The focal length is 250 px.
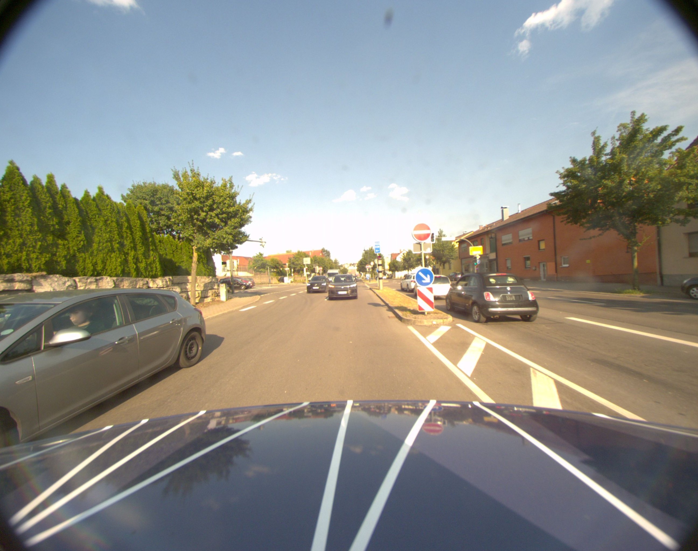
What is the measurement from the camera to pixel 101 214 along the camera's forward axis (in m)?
8.87

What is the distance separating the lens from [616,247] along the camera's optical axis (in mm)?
19646

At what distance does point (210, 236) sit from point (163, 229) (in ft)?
37.0

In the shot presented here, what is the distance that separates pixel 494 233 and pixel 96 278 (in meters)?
39.0

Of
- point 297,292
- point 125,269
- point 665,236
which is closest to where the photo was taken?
point 125,269

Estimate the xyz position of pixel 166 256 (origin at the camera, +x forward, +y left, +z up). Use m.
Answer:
(14.49, 10.87, 1.29)

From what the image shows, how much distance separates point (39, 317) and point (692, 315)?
49.6 ft

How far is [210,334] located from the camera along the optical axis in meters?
7.50

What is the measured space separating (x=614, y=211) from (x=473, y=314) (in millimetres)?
12755

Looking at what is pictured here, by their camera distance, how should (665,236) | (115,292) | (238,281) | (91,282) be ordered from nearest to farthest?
(91,282) < (115,292) < (665,236) < (238,281)

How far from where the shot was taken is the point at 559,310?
953cm

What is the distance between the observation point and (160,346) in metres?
3.60

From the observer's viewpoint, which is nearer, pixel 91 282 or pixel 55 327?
pixel 55 327

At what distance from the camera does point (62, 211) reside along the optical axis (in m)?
7.56

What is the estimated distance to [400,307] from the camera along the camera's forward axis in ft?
34.7

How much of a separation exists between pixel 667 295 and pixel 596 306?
5.74 metres

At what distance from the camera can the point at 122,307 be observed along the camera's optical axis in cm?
337

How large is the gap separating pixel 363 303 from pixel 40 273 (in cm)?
1178

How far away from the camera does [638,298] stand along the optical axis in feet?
39.2

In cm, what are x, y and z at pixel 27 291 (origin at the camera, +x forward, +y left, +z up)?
(617, 814, -32)

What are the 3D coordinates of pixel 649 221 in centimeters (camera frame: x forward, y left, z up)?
(1207, -1472, 279)

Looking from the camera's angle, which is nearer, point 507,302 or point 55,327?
point 55,327

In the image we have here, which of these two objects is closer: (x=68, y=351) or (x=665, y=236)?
(x=68, y=351)
